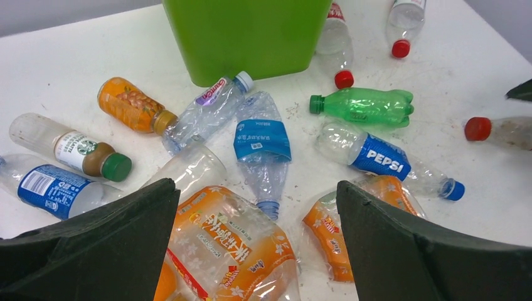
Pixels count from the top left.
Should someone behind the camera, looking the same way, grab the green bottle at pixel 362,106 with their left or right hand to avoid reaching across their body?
right
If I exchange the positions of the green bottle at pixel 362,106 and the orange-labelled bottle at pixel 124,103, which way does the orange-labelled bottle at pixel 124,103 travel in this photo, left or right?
right
